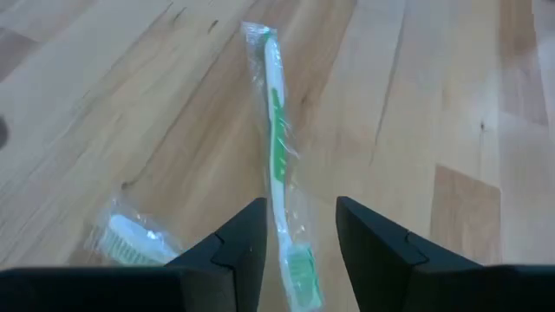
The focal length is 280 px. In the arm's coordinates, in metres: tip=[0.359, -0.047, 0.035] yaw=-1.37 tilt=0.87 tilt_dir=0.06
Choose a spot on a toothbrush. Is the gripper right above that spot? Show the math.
Toothbrush: at (299, 276)
Going straight down, the gripper lands at: (284, 235)
Gap right in the picture: about 0.006 m
Gap up in the picture: about -0.020 m
Picture right, in the arm's axes = (cos(yaw), sin(yaw)) = (cos(-1.37), sin(-1.37)) = (0.199, -0.980)
Picture up, in the arm's axes = (-sin(yaw), cos(yaw)) = (0.980, 0.199)
Move = gap right * picture right + gap up * picture up = 0.006 * (0.199, -0.980) + (-0.020) * (0.980, 0.199) = (-0.018, -0.010) m
New position = tip + move = (0.359, -0.047) + (-0.018, -0.010) = (0.341, -0.057) m
Distance to move = sqrt((-0.018)^2 + (-0.010)^2) = 0.021 m
Lined up (within 0.02 m)? 0.021 >= 0.02, so no
